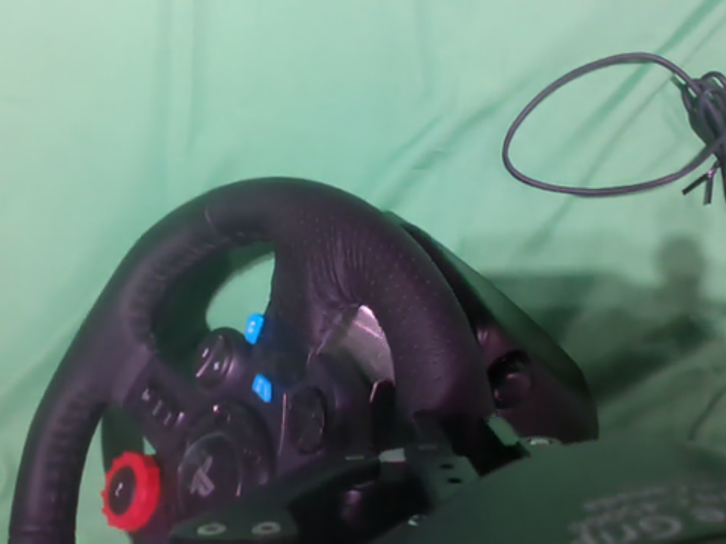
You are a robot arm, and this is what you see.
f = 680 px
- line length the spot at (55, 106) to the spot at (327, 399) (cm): 27.3
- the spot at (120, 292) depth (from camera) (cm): 36.2
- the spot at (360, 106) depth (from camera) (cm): 42.3
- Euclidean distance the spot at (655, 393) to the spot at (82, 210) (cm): 39.3
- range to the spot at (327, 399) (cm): 27.8
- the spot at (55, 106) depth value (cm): 42.0
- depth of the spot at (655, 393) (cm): 46.2
